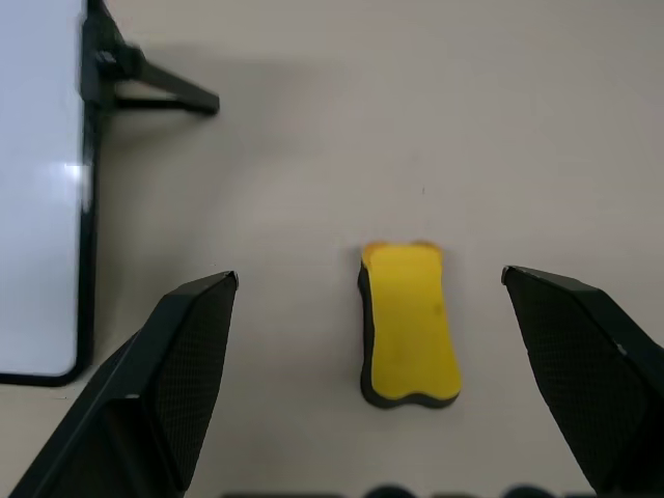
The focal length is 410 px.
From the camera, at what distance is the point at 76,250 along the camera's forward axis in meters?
0.154

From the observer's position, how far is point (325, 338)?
7.35 inches

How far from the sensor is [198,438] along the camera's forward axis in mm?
74

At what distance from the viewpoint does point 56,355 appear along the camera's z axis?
0.154 meters

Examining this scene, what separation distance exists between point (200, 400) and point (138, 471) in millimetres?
16

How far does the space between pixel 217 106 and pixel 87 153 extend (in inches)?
3.04

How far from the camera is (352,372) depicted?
0.597ft

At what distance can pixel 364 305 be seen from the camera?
7.43 inches

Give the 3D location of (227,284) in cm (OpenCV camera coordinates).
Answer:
(-2.3, 0.8, 9.6)

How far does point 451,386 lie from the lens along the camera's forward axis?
170mm

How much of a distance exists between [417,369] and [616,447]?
0.110 m

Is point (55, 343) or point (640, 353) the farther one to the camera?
point (55, 343)

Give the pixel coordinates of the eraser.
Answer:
(407, 323)

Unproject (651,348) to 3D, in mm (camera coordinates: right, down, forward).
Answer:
(51, 16, 64)

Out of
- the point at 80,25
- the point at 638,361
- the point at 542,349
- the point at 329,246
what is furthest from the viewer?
the point at 329,246

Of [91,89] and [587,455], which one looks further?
[91,89]

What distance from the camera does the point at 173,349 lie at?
0.066 m
